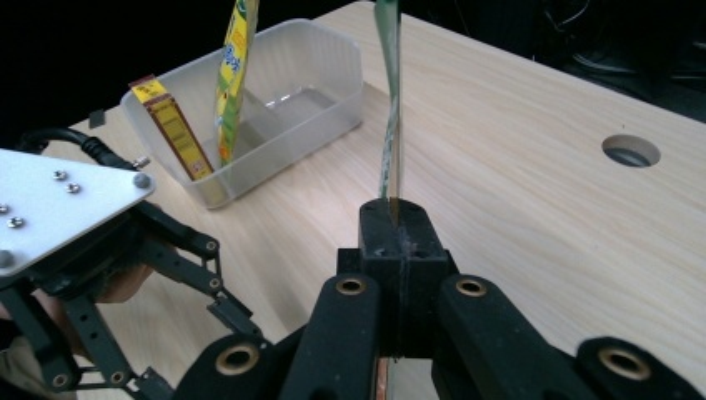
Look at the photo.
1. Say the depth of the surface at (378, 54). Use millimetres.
around 556 millimetres
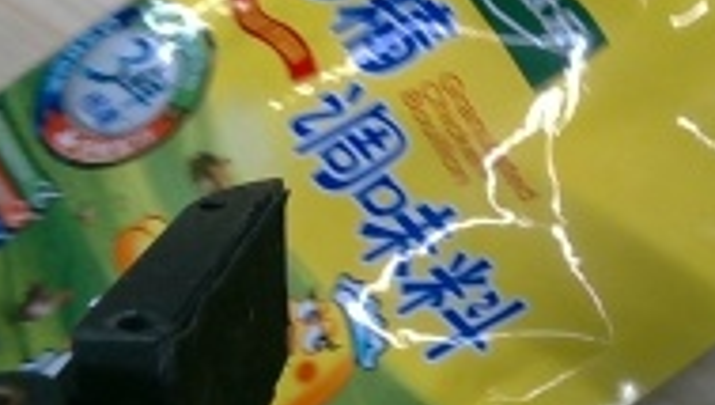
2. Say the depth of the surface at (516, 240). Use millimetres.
around 154 millimetres
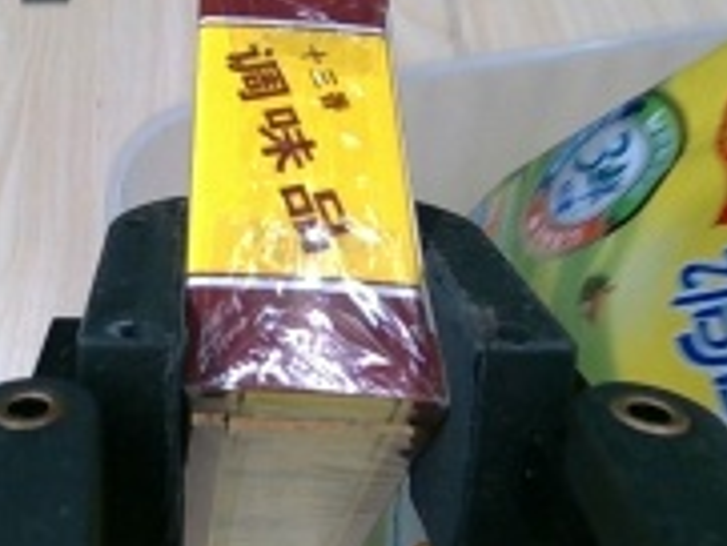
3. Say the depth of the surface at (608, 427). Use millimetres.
around 73 millimetres
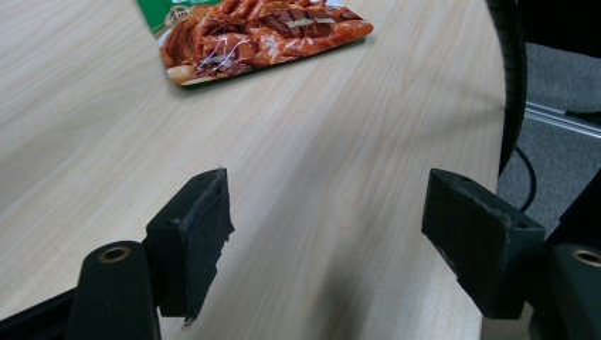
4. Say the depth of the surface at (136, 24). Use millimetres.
around 260 millimetres
